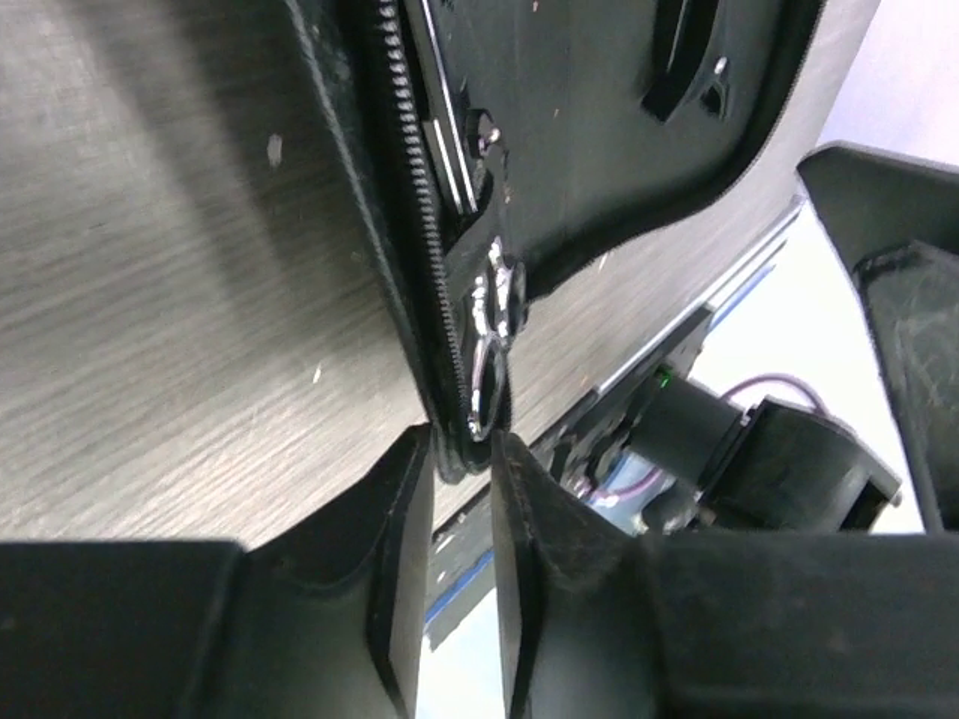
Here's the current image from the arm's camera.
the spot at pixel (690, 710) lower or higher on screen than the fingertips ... lower
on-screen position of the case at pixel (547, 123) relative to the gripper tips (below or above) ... above
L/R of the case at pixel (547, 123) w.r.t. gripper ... right
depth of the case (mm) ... 184
